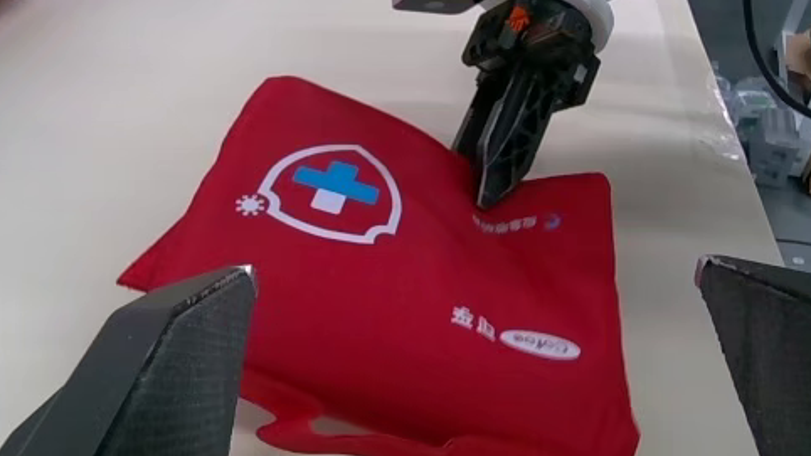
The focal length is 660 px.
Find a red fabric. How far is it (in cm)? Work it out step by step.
Pixel: (365, 340)
Edge pixels: (175, 226), (623, 370)
Span in pixels = √((623 − 175)² + (370 − 226)²) = 471 px
Real span ≈ 16.9 cm
Distance = focal length × real span / span in pixels = 660 × 16.9 / 471 = 23.7 cm
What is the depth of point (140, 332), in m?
0.07
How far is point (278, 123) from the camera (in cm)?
27.5
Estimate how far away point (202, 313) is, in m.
0.08
